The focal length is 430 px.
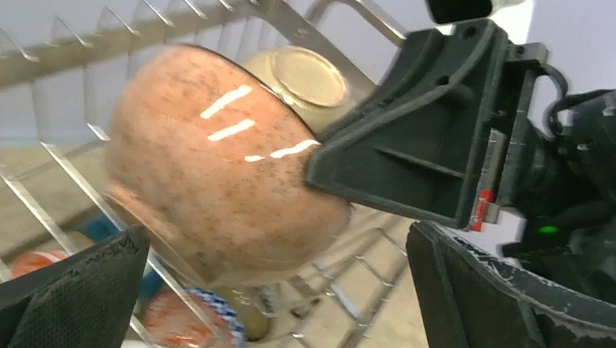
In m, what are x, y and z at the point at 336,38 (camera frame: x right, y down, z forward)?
(0.047, -0.223, 0.706)

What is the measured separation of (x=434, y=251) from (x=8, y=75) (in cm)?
25.3

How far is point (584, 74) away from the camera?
0.697 m

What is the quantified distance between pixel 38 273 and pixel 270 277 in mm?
105

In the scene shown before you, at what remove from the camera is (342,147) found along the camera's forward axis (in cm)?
17.2

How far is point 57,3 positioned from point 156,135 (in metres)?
0.431

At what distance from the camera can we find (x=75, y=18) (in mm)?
502

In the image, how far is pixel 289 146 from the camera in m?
0.166

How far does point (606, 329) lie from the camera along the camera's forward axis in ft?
0.202

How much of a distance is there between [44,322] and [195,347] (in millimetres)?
386

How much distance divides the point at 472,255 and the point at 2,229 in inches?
23.05

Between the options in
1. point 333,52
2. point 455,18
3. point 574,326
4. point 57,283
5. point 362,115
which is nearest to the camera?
point 574,326

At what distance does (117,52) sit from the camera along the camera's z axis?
0.995 feet

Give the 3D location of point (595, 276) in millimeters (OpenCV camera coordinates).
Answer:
(170, 60, 256)

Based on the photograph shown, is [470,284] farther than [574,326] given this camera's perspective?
Yes

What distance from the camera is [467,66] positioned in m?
0.198

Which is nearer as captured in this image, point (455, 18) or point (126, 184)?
point (126, 184)

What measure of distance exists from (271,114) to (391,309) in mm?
625

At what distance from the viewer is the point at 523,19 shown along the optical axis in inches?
9.16

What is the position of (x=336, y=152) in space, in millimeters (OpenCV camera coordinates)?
(11, -9, 171)

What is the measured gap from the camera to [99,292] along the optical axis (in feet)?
0.370

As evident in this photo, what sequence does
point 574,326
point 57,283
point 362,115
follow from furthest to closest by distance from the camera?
1. point 362,115
2. point 57,283
3. point 574,326

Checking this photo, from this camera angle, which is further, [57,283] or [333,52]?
[333,52]
